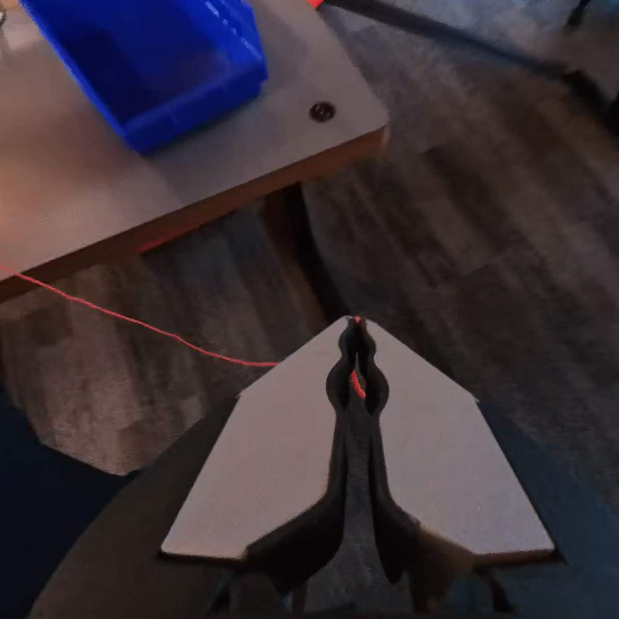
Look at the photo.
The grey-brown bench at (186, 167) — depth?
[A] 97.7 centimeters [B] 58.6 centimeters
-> [B]
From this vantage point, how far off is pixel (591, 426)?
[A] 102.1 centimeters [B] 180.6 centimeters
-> [A]
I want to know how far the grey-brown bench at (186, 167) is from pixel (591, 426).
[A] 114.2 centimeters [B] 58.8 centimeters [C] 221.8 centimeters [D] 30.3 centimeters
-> [A]
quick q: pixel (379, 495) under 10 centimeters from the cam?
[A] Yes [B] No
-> [A]
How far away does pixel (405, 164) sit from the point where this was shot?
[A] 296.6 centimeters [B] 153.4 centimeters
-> [B]
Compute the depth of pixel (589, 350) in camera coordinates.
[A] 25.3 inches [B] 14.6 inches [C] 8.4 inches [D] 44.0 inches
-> [D]
